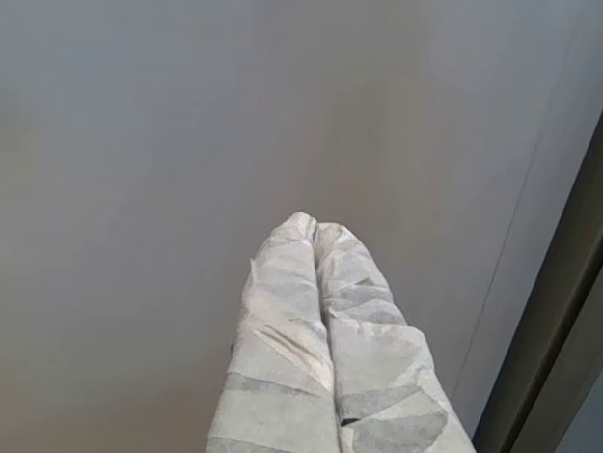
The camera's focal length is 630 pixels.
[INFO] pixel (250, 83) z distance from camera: 37.1 centimetres
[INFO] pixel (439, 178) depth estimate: 49.8 centimetres
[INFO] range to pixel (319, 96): 40.0 centimetres
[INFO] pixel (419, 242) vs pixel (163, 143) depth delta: 16.6 centimetres
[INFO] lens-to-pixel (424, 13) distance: 40.1 centimetres
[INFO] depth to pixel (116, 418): 49.4 centimetres
